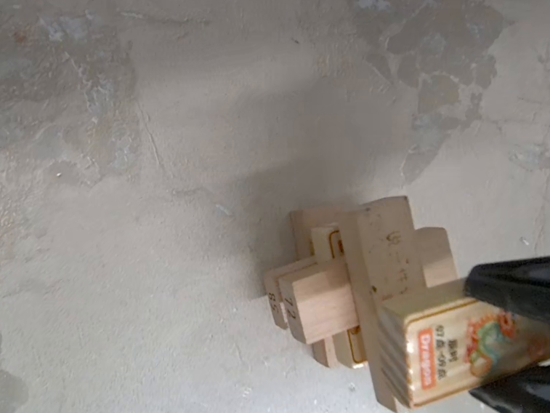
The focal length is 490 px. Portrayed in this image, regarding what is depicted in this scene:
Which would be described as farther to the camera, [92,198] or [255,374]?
[255,374]

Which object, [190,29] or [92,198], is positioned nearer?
[92,198]

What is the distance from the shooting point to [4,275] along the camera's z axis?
205mm

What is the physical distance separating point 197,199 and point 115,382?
0.091 m

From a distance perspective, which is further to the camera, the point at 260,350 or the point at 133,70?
the point at 260,350

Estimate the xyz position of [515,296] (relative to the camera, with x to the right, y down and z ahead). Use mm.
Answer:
(67, 24, 151)

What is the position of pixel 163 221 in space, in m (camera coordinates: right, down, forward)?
(-0.056, 0.007, 0.234)

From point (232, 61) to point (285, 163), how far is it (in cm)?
5.7

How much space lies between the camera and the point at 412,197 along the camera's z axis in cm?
29.0

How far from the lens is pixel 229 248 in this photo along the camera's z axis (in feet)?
0.809

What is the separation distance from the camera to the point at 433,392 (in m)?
0.157

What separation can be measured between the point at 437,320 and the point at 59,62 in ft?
0.614

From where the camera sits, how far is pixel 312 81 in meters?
0.268

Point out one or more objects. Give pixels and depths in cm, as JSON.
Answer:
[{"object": "dragon", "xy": [463, 355], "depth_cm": 16.0}, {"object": "tower", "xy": [354, 271], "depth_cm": 20.0}]

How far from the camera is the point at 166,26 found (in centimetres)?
23.8

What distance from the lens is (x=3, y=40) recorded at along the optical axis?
0.208 metres

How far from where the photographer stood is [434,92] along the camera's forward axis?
298 millimetres

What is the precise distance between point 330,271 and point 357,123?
103 millimetres
